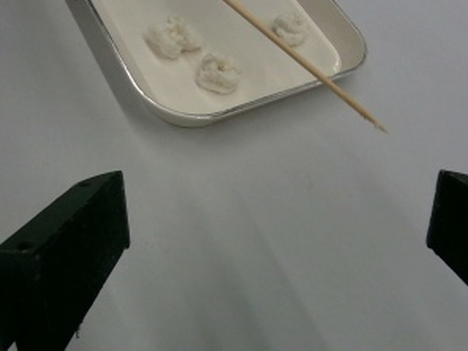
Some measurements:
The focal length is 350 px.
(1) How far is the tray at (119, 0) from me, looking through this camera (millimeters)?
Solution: Maybe 194 mm.
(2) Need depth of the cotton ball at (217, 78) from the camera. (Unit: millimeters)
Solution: 174 mm from the camera.
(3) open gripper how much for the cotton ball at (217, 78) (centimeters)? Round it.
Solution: I'd put it at 2 cm.
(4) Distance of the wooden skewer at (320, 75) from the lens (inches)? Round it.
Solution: 7 in or so.
